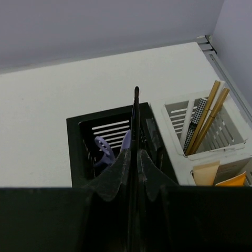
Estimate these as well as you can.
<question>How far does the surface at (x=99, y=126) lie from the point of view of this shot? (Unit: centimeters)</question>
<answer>Relative to the camera, the surface at (x=99, y=126) sits at a depth of 26.9 cm.</answer>
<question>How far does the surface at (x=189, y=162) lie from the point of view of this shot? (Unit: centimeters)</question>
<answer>Relative to the camera, the surface at (x=189, y=162) sits at a depth of 21.7 cm.</answer>
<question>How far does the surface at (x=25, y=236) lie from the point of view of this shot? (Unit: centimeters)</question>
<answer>Relative to the camera, the surface at (x=25, y=236) sits at a depth of 3.0 cm.</answer>
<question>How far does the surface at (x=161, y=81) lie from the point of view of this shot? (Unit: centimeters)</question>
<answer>Relative to the camera, the surface at (x=161, y=81) sits at a depth of 45.9 cm.</answer>
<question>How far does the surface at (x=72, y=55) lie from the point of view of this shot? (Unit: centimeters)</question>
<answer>Relative to the camera, the surface at (x=72, y=55) sits at a depth of 52.6 cm.</answer>
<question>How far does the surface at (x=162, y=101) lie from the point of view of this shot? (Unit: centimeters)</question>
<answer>Relative to the camera, the surface at (x=162, y=101) sits at a depth of 26.5 cm.</answer>
